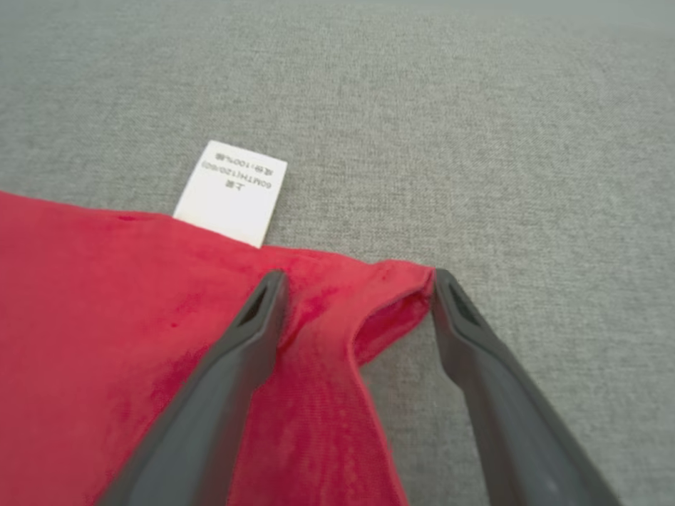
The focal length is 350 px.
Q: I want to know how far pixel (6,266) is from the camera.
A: 100mm
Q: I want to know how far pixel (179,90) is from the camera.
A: 146mm
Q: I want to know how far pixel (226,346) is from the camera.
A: 77mm
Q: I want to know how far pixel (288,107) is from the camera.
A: 144mm
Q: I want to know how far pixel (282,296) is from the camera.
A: 96mm
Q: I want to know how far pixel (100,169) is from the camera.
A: 123mm
